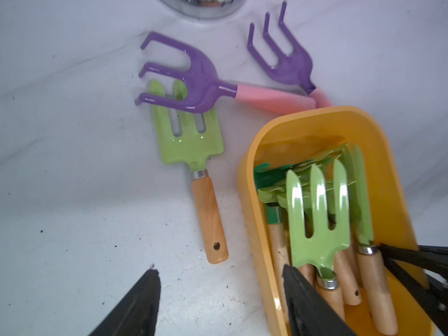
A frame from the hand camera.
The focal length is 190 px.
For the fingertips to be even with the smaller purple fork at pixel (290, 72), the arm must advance 20.7 cm.
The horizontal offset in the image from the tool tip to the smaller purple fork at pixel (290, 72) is 9.6 cm right.
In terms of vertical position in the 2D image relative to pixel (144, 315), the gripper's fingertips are further up.
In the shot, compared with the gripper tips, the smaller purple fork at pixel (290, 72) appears higher.
